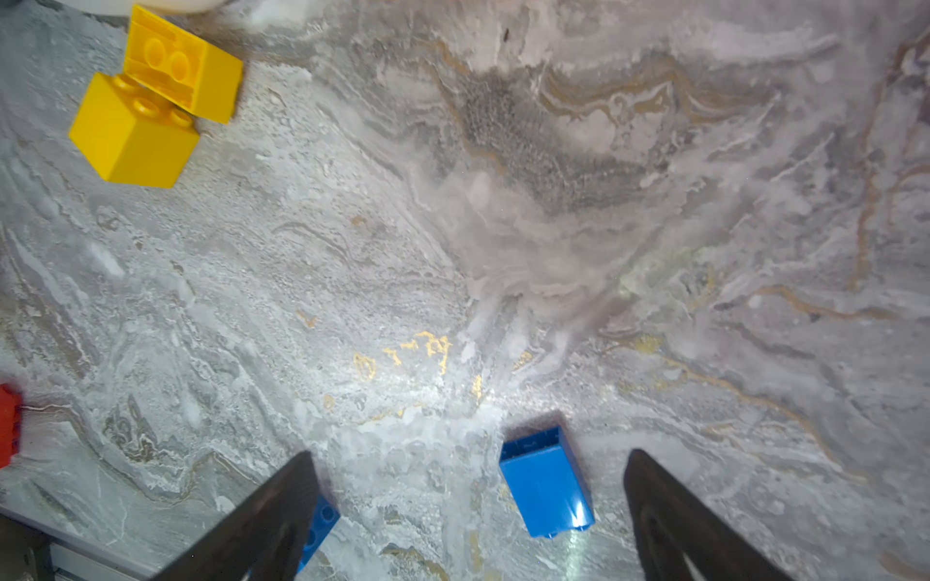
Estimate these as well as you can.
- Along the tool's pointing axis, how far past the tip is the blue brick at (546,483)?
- 3.4cm
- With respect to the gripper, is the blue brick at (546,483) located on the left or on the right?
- right
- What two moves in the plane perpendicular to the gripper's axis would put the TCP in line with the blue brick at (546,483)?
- right: 3.8cm, then down: 5.7cm
